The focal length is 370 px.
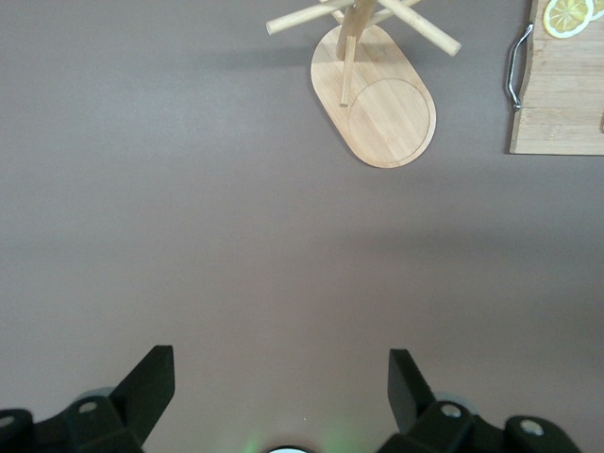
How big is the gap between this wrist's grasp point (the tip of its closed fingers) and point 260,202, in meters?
0.432

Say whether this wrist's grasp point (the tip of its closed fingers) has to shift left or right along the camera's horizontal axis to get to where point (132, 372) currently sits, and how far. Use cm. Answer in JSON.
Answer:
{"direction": "left", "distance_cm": 5.0}

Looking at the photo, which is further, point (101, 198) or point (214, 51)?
point (101, 198)

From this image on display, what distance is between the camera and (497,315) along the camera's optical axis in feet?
2.031

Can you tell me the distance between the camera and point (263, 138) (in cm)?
55.4

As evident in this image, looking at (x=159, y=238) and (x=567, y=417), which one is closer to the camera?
(x=159, y=238)

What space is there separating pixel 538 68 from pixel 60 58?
0.687 m

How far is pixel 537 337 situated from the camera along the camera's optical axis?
0.627m

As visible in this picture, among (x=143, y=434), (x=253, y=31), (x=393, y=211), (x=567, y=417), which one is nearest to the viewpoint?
(x=143, y=434)

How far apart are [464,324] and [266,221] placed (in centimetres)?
38.0

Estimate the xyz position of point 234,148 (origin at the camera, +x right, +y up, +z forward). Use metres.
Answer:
(-0.108, 0.125, 0.559)

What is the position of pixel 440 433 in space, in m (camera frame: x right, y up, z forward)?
(0.035, -0.053, 0.095)

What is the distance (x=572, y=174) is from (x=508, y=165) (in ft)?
0.331

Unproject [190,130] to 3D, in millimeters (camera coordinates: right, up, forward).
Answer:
(-174, 151, 554)

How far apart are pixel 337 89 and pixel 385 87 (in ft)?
0.226

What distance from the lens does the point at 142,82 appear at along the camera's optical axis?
0.538 m

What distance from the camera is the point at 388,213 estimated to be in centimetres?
57.9

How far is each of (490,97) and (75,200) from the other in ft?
2.162

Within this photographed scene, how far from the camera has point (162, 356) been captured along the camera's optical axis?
140 millimetres

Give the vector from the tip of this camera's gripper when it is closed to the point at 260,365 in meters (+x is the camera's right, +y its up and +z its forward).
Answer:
(-0.070, -0.179, 0.487)

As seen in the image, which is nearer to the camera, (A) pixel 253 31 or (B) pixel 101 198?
(A) pixel 253 31

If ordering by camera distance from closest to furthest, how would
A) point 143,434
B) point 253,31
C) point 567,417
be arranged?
point 143,434, point 253,31, point 567,417

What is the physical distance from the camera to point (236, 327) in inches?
24.95

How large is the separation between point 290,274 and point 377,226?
0.533 feet

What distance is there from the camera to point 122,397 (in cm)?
11.5

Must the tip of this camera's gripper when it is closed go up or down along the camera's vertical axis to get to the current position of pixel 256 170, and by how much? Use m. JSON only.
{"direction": "up", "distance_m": 0.155}

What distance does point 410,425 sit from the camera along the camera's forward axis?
118mm
